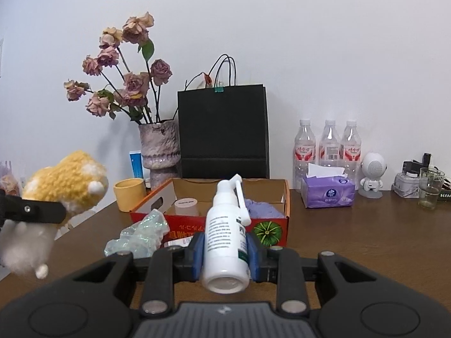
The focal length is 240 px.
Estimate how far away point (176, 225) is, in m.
0.458
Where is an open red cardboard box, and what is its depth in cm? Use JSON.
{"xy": [276, 226], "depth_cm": 41.4}
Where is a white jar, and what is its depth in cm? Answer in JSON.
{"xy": [185, 204], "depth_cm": 54.9}
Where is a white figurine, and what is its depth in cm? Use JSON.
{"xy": [372, 175], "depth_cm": 60.7}
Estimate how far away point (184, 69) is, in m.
0.728
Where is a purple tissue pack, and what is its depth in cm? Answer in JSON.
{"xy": [327, 190], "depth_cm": 57.0}
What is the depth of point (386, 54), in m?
0.534
